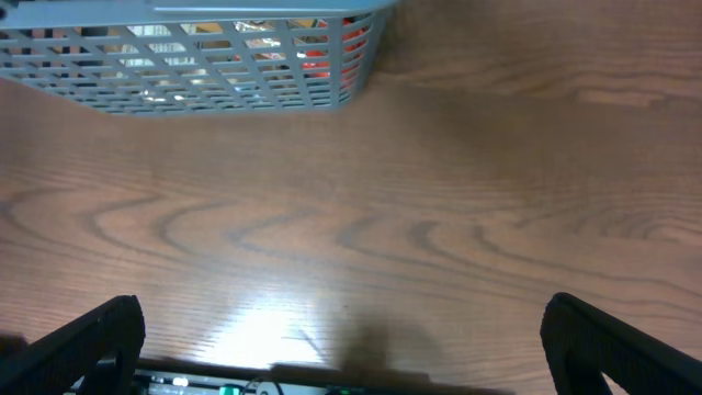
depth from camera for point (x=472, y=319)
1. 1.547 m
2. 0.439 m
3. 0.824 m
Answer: 2
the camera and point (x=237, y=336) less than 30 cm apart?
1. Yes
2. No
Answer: 2
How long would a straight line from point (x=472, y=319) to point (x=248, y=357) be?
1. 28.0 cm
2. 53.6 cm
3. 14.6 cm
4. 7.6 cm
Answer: 1
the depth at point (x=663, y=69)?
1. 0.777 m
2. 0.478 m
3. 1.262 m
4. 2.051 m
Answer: 2
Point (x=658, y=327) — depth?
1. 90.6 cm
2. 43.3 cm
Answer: 2
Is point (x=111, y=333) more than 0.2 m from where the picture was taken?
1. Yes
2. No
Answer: 2
